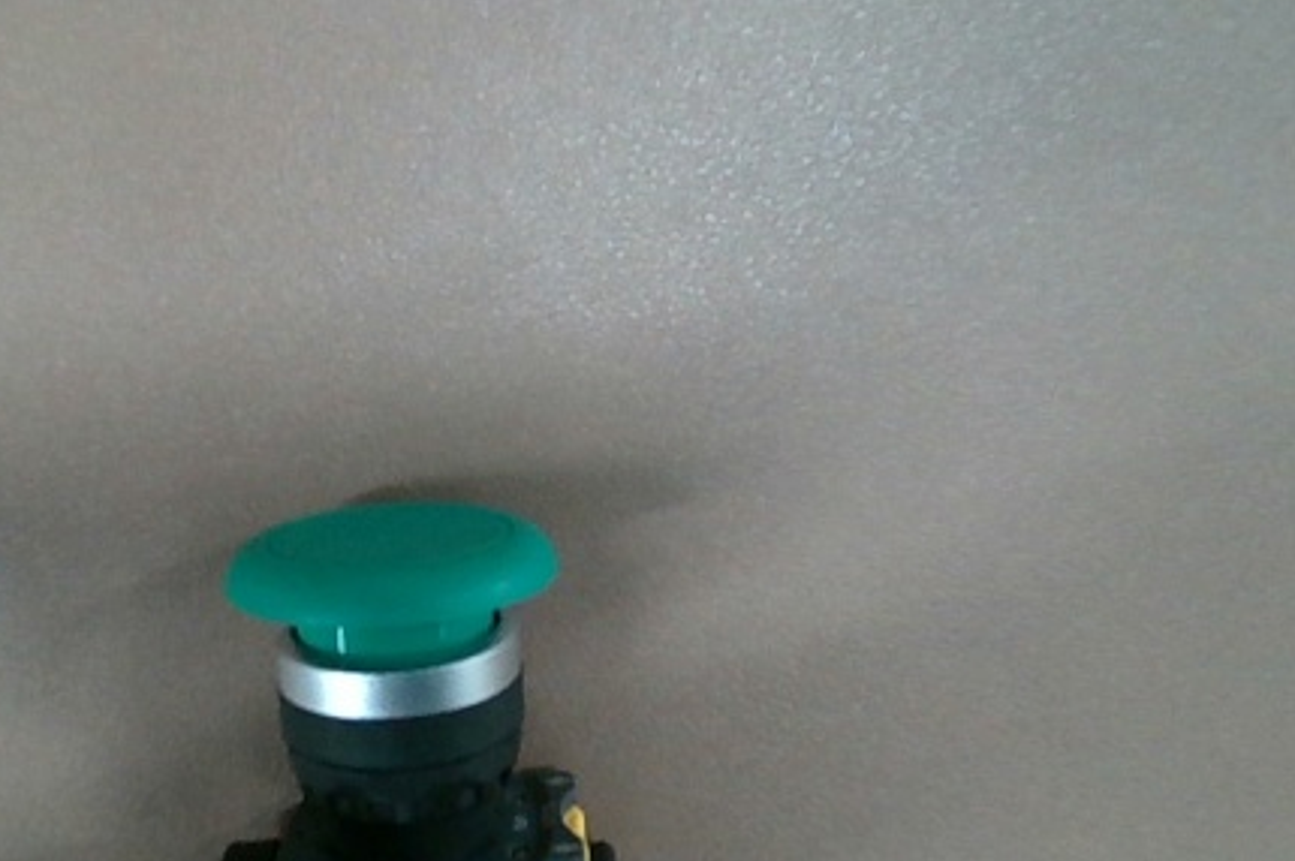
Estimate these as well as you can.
> The green cap is how far from the camera? Use mm. Roughly is fine.
~129 mm
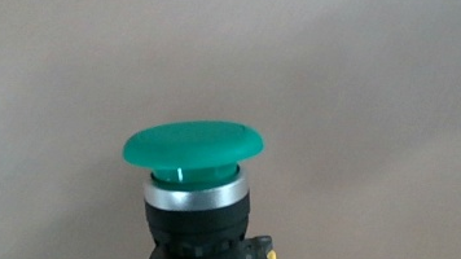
> The green cap is how far from the camera? Use mm. Roughly is fine.
~131 mm
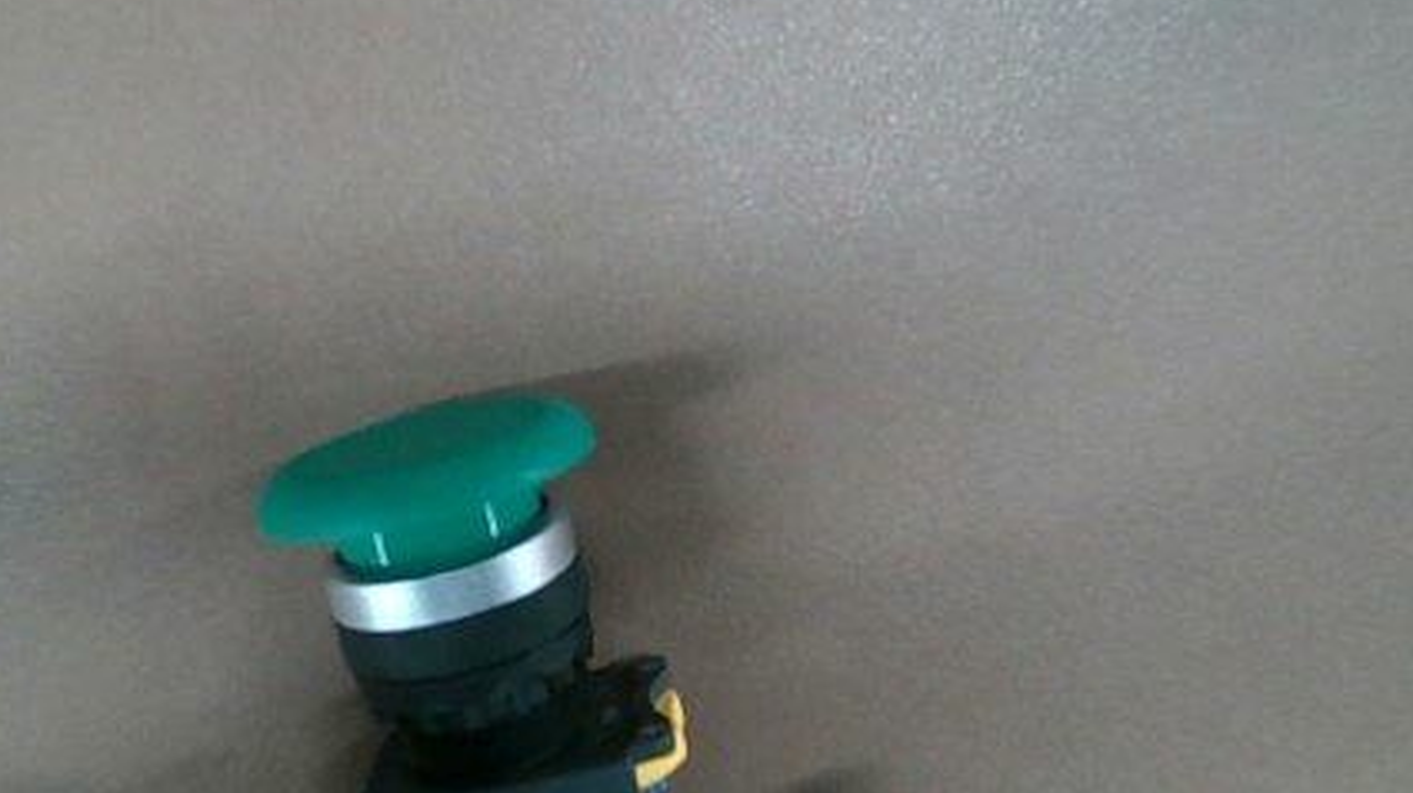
> The green cap is how far from the camera? Use mm. Roughly is fine.
~149 mm
